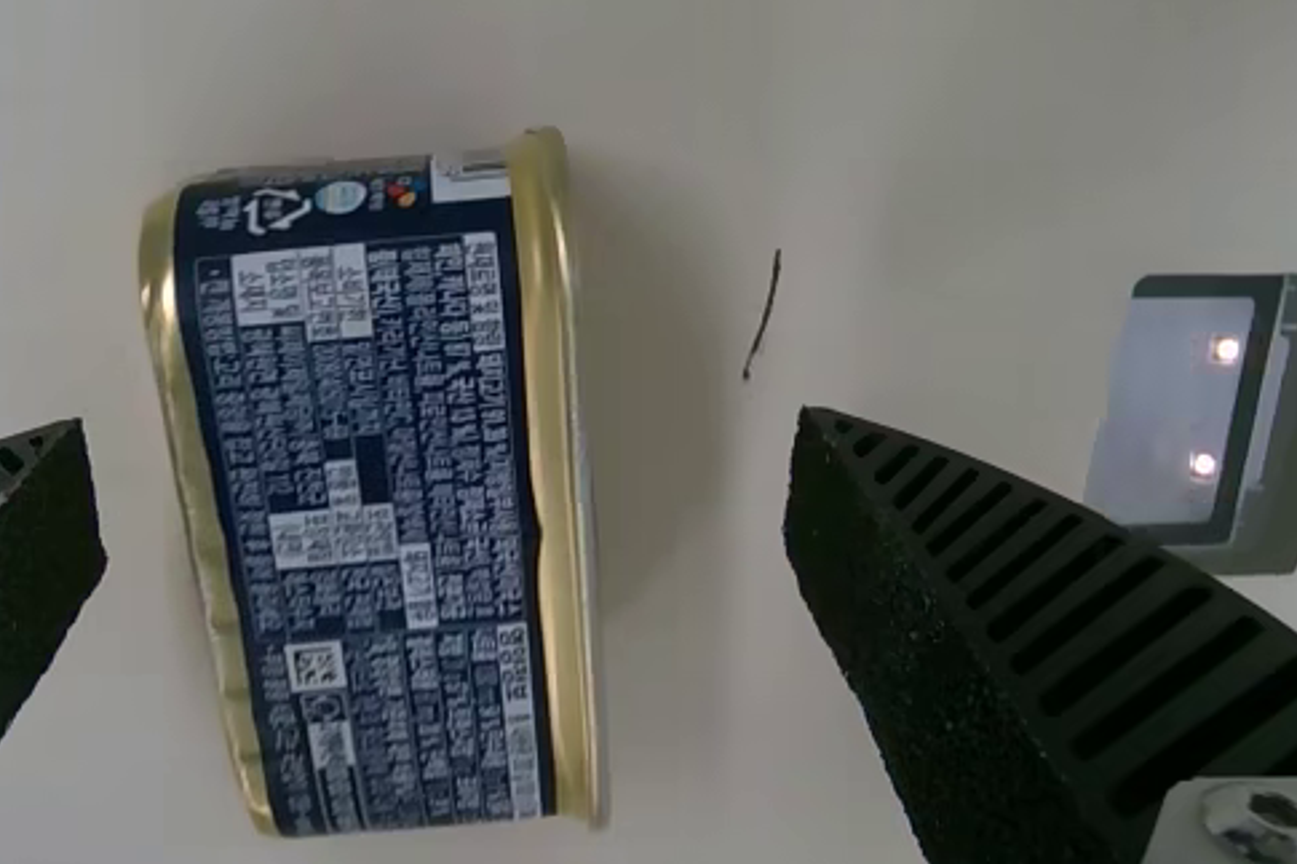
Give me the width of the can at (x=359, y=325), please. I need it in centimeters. 4.9
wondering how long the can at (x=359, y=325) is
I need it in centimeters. 8.9
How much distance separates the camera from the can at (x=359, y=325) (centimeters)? 12.0
